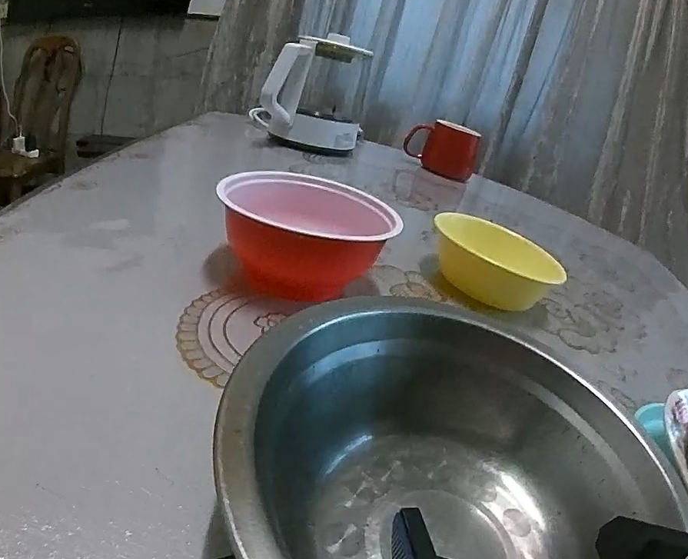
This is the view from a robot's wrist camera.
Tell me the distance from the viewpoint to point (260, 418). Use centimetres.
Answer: about 12.2 centimetres
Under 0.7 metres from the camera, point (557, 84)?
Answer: no
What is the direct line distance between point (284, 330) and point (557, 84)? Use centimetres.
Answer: about 194.2 centimetres
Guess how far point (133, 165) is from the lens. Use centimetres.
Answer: about 45.6 centimetres
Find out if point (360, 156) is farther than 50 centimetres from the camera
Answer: yes
